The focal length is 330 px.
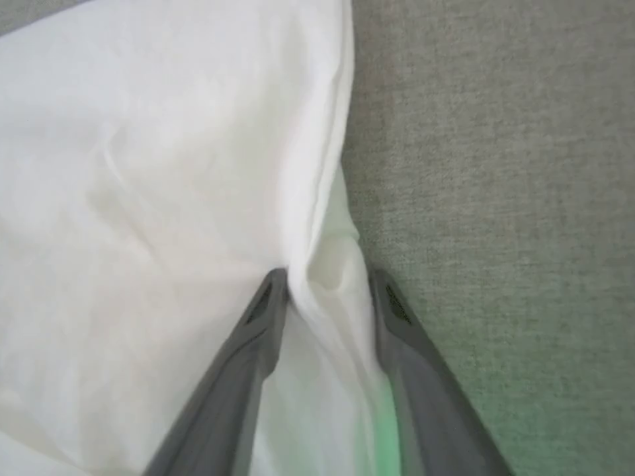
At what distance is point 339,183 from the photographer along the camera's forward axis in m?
0.10

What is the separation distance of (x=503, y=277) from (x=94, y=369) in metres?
0.13

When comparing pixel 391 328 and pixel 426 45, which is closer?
pixel 391 328

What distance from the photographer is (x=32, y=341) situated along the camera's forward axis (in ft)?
0.39

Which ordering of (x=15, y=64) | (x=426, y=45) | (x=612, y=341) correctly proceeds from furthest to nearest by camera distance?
(x=15, y=64), (x=426, y=45), (x=612, y=341)

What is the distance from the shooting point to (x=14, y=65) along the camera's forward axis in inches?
5.27

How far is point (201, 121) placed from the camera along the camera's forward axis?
111 millimetres

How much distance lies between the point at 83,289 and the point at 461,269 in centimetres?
12.6

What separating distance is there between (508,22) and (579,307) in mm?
87

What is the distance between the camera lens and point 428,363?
7.1 cm

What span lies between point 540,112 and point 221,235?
104 millimetres

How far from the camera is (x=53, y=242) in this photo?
0.12 meters

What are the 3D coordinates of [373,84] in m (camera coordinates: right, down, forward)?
(0.018, -0.049, 0.103)

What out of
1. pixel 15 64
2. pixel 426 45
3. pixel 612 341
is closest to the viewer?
pixel 612 341

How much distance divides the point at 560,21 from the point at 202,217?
12.8 cm

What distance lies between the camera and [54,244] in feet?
0.40

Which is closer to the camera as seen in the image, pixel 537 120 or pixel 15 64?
pixel 537 120

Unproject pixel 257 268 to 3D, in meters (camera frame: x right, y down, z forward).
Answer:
(-0.019, 0.010, 0.105)

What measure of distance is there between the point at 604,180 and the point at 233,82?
4.56 inches

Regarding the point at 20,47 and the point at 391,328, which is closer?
the point at 391,328

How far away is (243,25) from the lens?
0.11 meters

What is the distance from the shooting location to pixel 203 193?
0.11 meters

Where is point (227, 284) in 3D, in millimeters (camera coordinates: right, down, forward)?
(-29, 15, 106)
